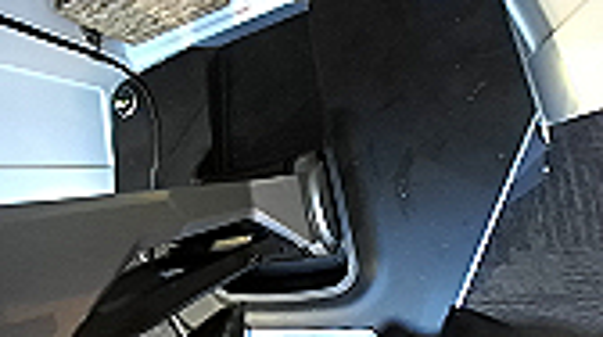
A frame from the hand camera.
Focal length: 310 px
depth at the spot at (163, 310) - 0.168 metres
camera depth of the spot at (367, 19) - 0.422 metres
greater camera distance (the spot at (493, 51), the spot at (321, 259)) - The spot at (321, 259)
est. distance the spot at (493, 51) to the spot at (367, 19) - 0.160 metres
